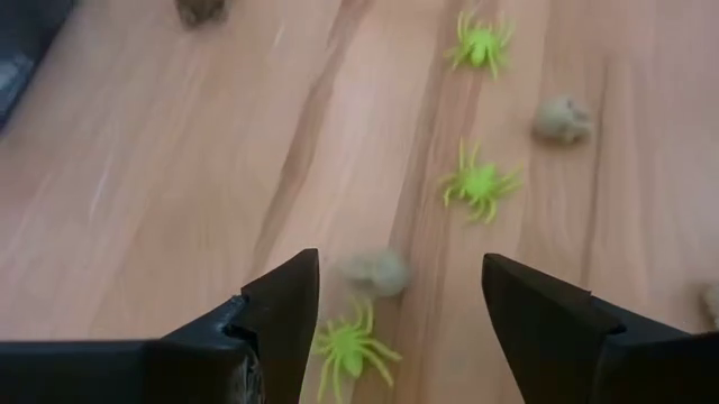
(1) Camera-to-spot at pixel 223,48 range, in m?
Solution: 0.162
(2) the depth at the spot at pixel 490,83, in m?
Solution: 0.154
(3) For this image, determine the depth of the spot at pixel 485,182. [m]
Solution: 0.137
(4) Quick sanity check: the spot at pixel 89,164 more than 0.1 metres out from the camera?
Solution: Yes
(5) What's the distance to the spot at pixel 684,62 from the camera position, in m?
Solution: 0.155
